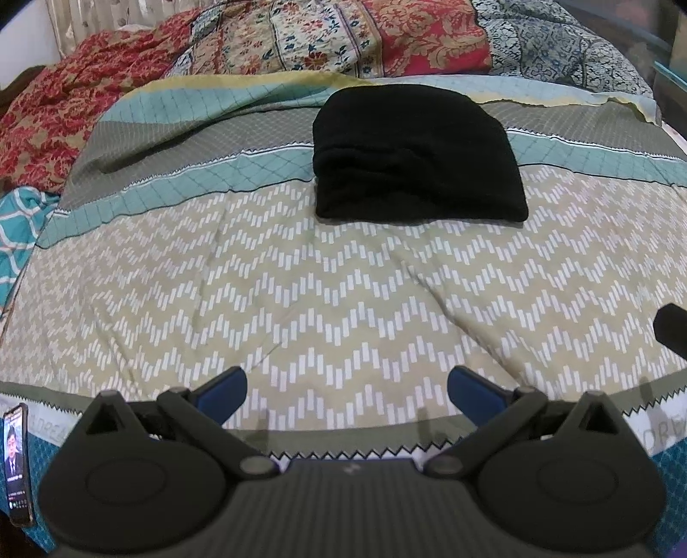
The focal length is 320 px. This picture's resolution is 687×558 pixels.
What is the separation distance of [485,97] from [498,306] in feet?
1.254

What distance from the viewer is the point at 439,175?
0.886ft

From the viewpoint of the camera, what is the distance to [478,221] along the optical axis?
0.281 metres

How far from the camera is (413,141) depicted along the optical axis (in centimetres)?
27.8

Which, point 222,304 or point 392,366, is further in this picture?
point 222,304

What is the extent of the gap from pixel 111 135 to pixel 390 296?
0.648 meters

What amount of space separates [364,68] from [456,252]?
0.411 m

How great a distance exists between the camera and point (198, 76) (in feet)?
1.436

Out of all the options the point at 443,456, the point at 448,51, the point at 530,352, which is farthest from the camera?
the point at 448,51

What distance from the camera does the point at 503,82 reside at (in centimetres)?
43.4

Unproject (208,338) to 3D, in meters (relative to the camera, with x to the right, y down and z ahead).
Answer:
(-0.115, 0.036, 0.238)

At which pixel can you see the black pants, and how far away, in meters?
[414,157], 0.269 meters

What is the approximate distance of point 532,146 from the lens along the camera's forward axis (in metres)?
0.332

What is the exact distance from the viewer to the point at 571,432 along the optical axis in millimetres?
63

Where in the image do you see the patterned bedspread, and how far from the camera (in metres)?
[301,292], 0.257 metres

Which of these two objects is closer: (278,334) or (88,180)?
(278,334)

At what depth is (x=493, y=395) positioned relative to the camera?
3.98 inches

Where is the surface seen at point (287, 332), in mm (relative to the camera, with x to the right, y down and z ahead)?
(-48, 29, 238)

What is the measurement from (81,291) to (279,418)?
1.007 ft

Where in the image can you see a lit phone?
(17, 464)
